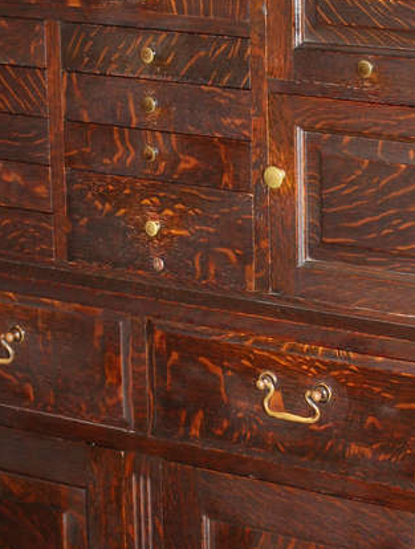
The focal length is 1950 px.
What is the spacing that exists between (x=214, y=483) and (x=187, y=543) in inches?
4.0

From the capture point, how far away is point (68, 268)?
269 cm

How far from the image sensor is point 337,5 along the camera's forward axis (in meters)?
2.35

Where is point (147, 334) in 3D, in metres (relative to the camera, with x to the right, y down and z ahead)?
(-0.08, 0.08, 2.62)

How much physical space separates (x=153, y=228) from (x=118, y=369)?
208 mm

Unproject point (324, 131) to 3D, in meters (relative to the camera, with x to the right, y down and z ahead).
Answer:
(0.14, -0.17, 2.40)

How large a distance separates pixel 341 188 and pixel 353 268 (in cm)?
10

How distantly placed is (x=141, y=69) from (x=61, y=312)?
0.37m

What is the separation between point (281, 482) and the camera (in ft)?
8.30

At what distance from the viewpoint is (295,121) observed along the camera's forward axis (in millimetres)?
2421

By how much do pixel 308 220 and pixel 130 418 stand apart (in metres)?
0.41

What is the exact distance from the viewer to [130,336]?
8.63 feet

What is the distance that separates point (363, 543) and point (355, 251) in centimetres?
38

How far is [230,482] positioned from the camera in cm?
259

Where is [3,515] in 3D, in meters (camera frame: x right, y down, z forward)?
(-0.30, 0.35, 2.85)

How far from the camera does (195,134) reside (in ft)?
8.25

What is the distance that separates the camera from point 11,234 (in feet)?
8.99

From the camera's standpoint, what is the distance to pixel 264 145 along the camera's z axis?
2453 mm
